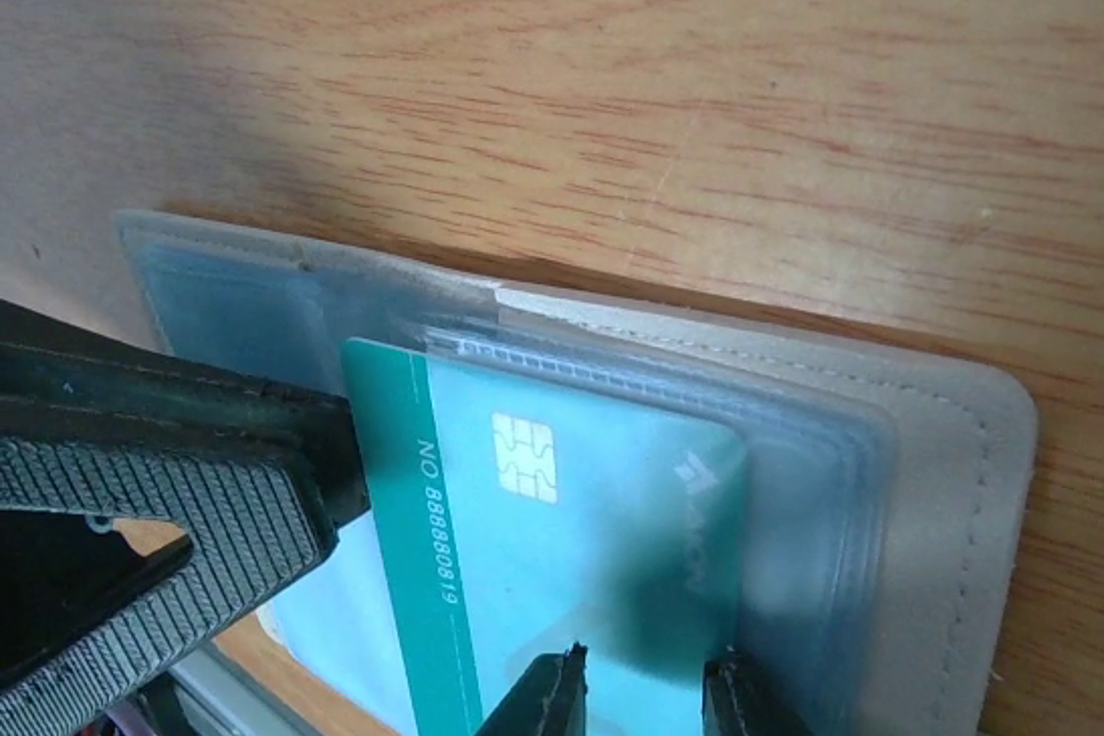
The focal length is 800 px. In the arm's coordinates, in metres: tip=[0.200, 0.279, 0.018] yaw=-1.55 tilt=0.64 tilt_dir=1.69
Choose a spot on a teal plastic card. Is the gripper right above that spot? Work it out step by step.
Teal plastic card: at (554, 515)
Where the gripper would land: (660, 678)
Gap right in the picture ≈ -0.015 m
Gap up in the picture ≈ 0.018 m
Picture right, in the arm's axes = (cos(yaw), sin(yaw)) = (cos(-1.55), sin(-1.55)) = (0.021, -1.000)
Picture up, in the arm's axes = (-sin(yaw), cos(yaw)) = (1.000, 0.021)
Move = gap right × picture right + gap up × picture up = -0.015 × (0.021, -1.000) + 0.018 × (1.000, 0.021) = (0.018, 0.015) m
New position = tip + move = (0.200, 0.279) + (0.018, 0.015) = (0.218, 0.294) m
Distance to move = √(0.018² + 0.015²) = 0.023 m
Lined up (within 0.02 m)? 0.023 ≥ 0.02, so no
